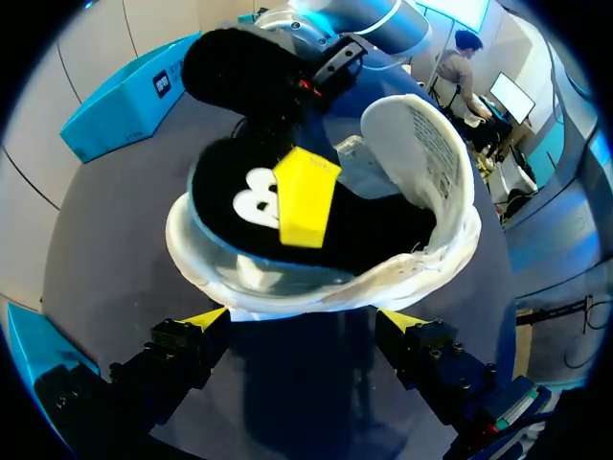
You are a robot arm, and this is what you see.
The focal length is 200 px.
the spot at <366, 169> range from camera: 4.8 inches
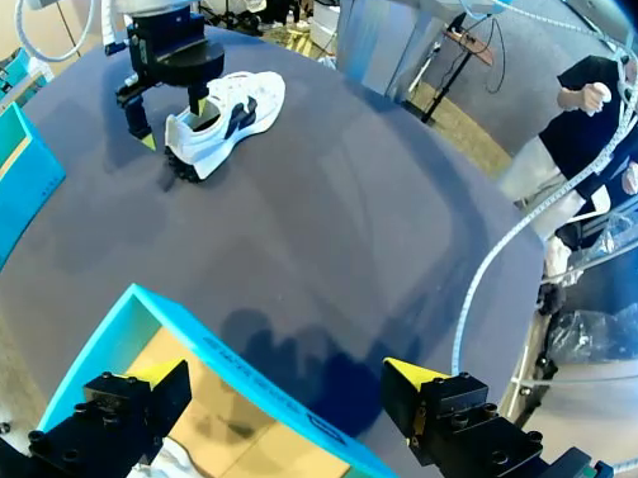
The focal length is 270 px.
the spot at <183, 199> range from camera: 15.8 inches
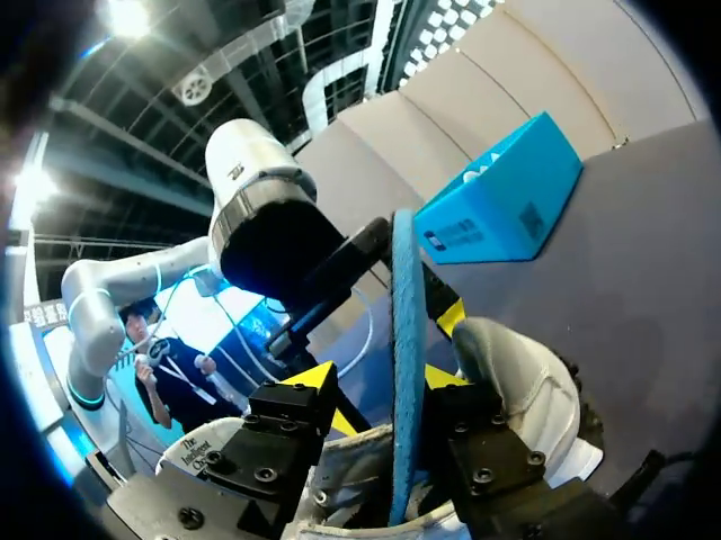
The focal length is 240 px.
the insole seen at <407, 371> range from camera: 2.5 inches
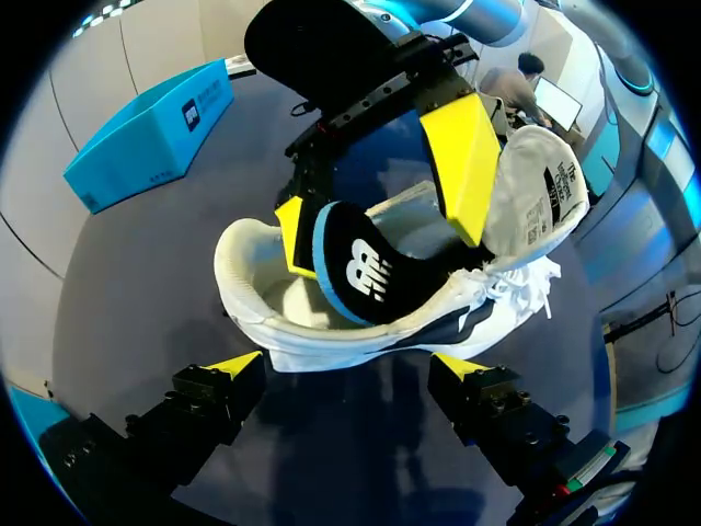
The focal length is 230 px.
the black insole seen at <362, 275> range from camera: 4.3 inches
